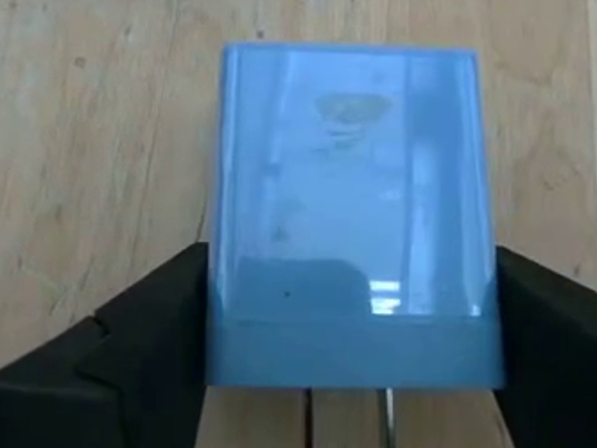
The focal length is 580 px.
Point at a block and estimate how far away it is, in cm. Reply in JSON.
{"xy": [354, 208], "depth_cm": 8.7}
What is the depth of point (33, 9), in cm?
12.0
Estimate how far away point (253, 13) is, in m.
0.123
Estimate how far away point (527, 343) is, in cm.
8.1
